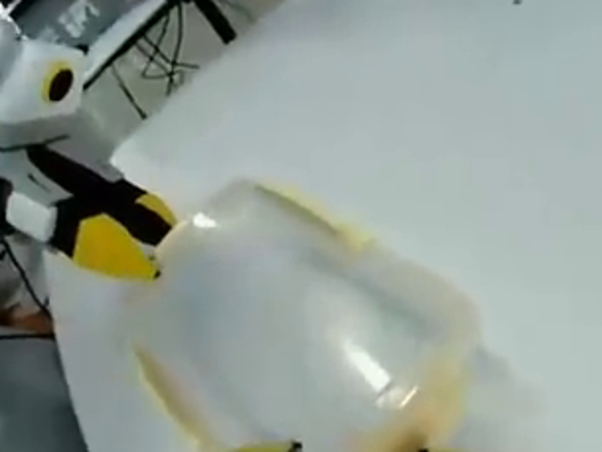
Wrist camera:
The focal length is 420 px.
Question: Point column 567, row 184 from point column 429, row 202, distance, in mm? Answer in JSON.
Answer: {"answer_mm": 88}

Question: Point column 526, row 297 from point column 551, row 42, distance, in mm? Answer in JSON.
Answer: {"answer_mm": 253}

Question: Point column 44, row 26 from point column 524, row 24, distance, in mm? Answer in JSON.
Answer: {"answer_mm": 6157}

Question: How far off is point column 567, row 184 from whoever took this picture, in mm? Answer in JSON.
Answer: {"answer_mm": 209}

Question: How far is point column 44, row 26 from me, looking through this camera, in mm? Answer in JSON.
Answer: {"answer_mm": 4463}

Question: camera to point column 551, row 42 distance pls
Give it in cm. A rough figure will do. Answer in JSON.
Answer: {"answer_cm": 30}

